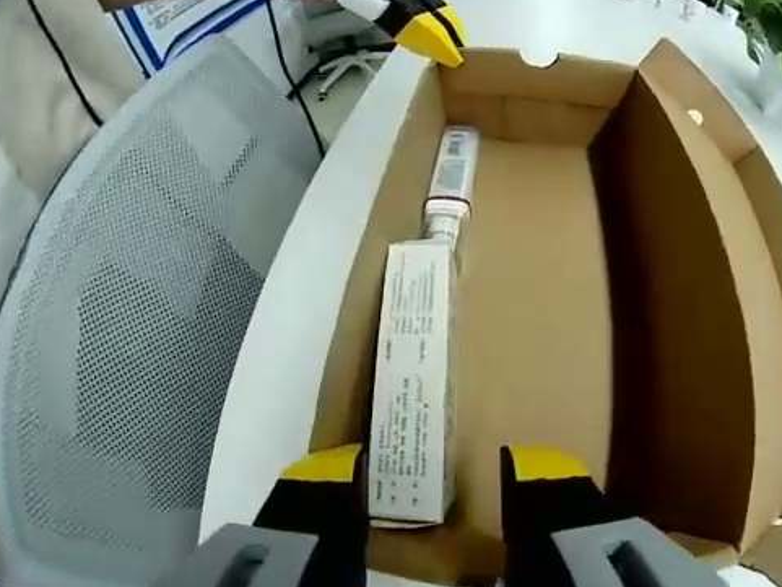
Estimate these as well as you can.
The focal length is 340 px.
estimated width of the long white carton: 1.1 in
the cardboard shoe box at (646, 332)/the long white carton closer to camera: The long white carton
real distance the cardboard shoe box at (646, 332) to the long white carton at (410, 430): 5.5 in
